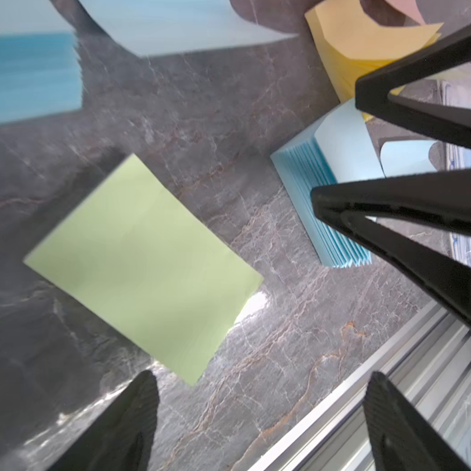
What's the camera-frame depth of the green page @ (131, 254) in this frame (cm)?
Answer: 12.2
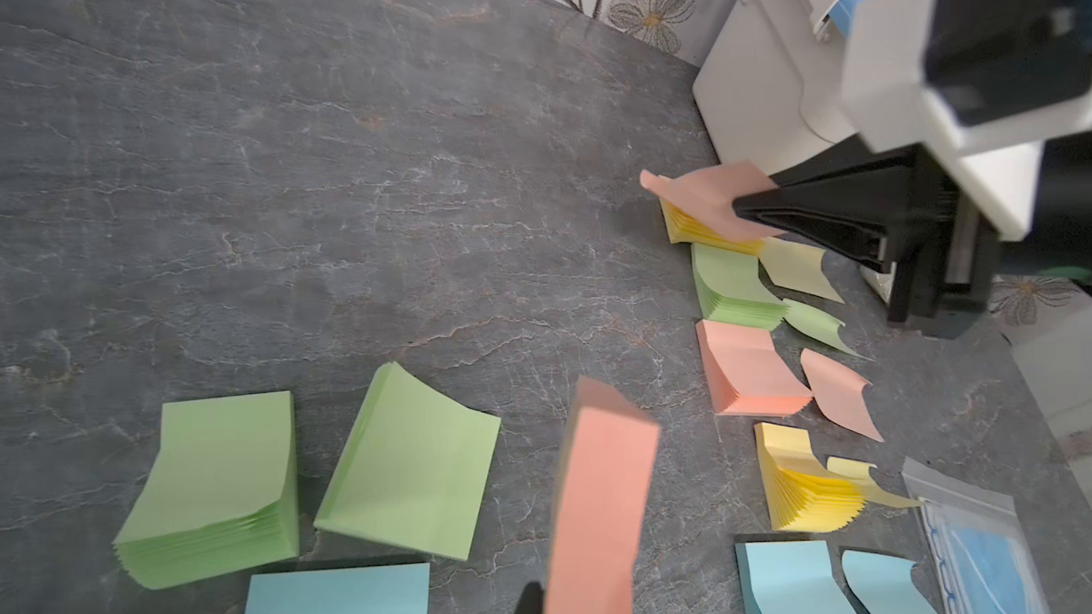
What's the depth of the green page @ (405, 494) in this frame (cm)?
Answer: 22.6
